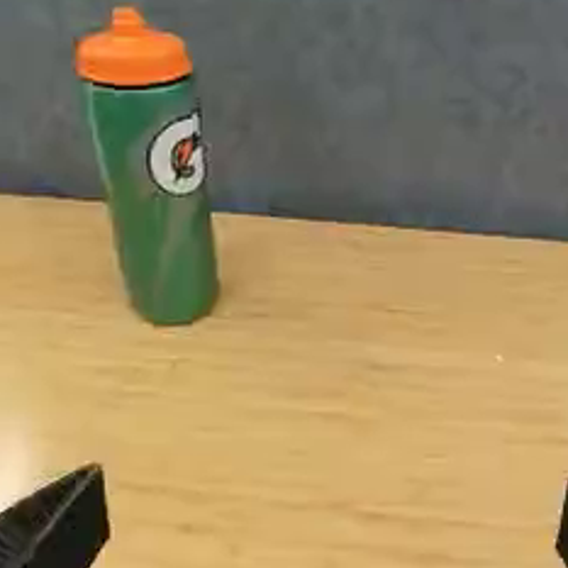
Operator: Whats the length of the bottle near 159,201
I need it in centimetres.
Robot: 22.5 cm
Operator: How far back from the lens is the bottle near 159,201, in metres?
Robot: 0.409 m
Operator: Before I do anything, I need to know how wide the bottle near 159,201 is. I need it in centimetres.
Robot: 7.3 cm
